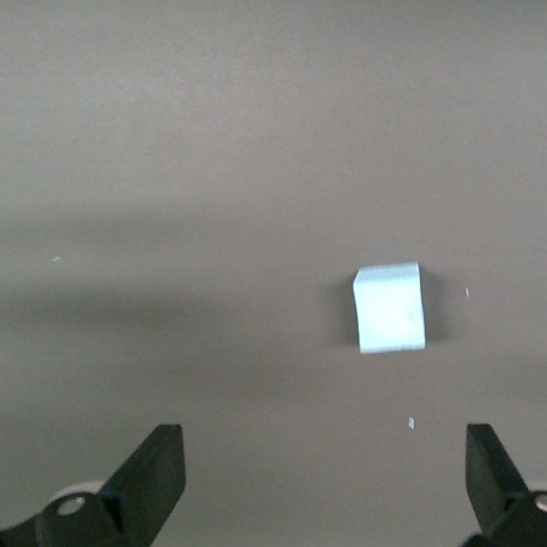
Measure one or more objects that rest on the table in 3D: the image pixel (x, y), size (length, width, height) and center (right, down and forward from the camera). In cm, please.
- light blue block: [388, 298], [6.8, 5.7, 5.8], [10.7, 2.9, 43.6] cm

